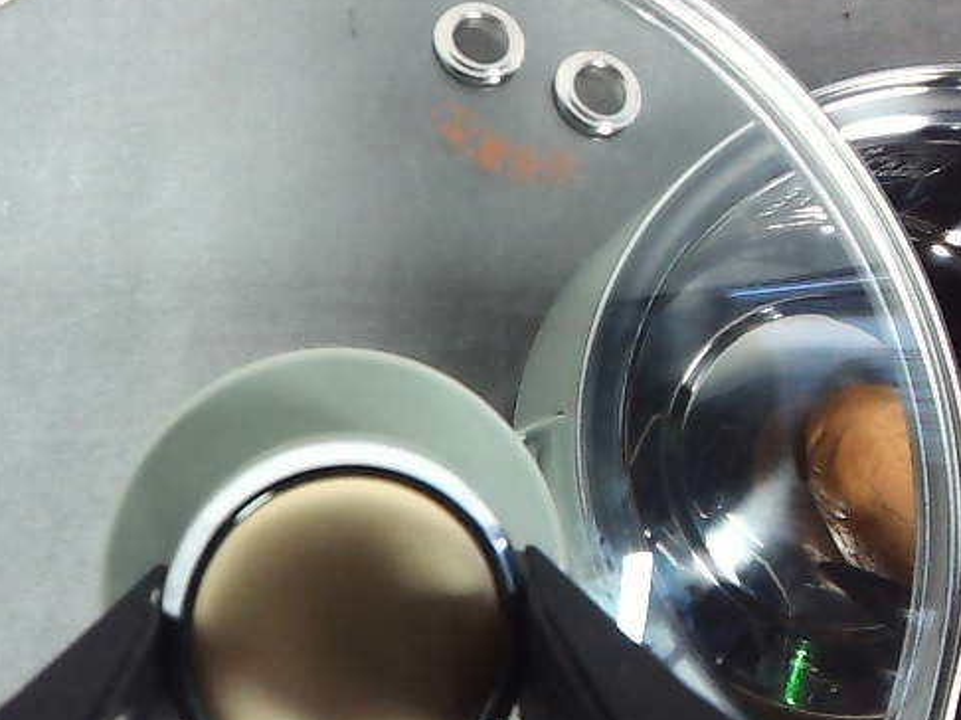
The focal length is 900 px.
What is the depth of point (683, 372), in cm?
36.7
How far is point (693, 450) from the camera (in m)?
0.367
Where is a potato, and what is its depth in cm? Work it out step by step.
Position in the image: (865, 475)
Edges: (851, 387), (870, 570)
Apparent size = √((870 − 851)² + (570 − 387)²) = 184 px
True size ≈ 6.6 cm
Depth = focal length × true size ÷ apparent size = 900 × 6.6 ÷ 184 = 32.3 cm
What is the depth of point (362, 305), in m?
0.426
